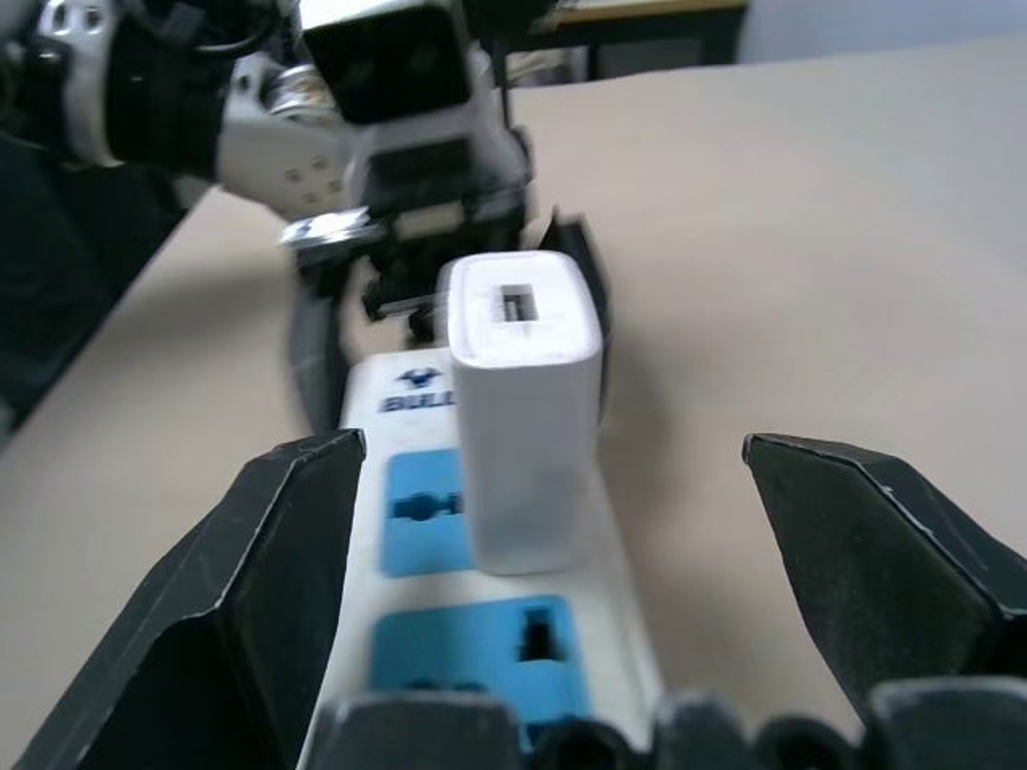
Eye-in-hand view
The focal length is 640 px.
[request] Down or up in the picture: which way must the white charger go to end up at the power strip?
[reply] Down.
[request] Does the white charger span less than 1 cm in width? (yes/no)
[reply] No.
